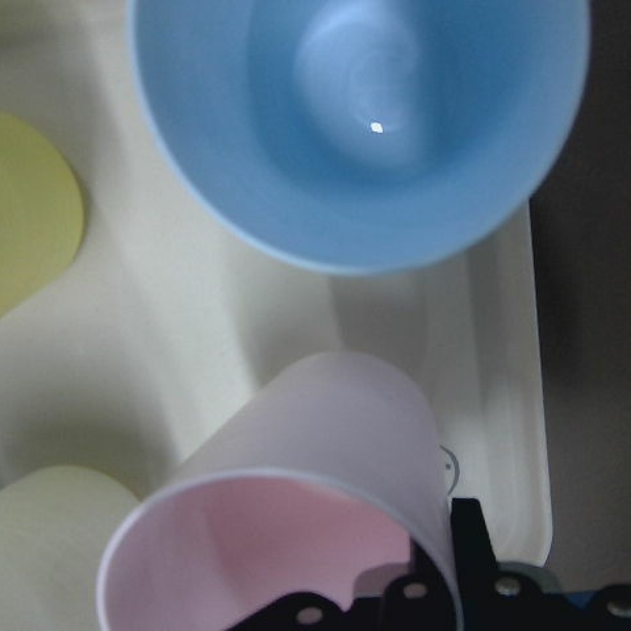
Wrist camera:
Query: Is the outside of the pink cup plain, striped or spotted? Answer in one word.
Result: Plain
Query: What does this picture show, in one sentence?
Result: A close-up from above of several pastel cups, including blue and pink ones, in a white tray on a dark surface, with part of a black gripper at the bottom edge.
Query: Does the cream-white cup at (38,539) lie left or right of the jaws?
Result: left
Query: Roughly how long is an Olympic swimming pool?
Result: 50 metres
Query: how far forward must the claw go to be level with the cream-white cup at (38,539)
Measure in cm. Round it.
Result: 2cm
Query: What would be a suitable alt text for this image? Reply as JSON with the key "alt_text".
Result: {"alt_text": "Pastel-coloured cups in a white tray, seen close up beside a black robotic gripper"}
Query: how far do my fingers have to go to hit the light blue cup at (368,118), each way
Measure in cm. Round it.
Result: left 2cm, up 11cm, forward 4cm
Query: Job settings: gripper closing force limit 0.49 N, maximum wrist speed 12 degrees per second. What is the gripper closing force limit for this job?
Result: 0.49 N
